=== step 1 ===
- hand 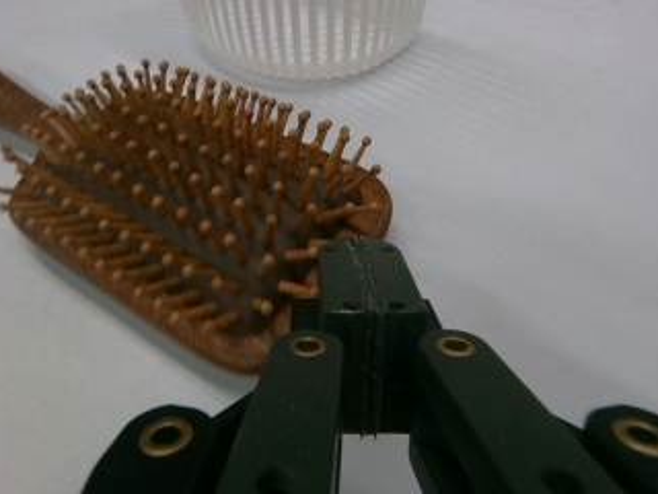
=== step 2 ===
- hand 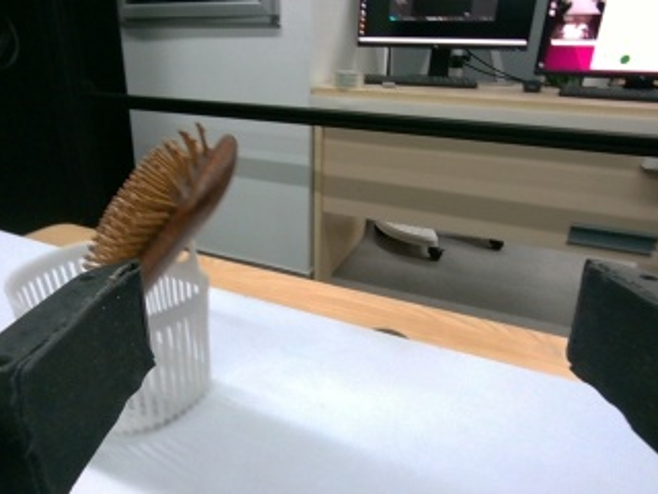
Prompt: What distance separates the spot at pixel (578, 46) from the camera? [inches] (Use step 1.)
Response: Roughly 8.9 in from the viewpoint.

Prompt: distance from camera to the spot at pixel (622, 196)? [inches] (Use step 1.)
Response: 6.6 in from the camera.

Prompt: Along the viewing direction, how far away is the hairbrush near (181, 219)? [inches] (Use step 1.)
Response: Roughly 4.6 in.

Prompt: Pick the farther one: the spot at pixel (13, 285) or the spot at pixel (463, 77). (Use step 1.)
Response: The spot at pixel (463, 77) is deeper.

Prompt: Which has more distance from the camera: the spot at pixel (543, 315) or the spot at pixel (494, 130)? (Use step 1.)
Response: The spot at pixel (494, 130) is deeper.

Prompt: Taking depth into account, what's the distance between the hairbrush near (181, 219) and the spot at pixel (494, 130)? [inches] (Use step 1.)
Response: 5.5 in or so.

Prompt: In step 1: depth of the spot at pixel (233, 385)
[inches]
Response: 4.8 in from the camera.

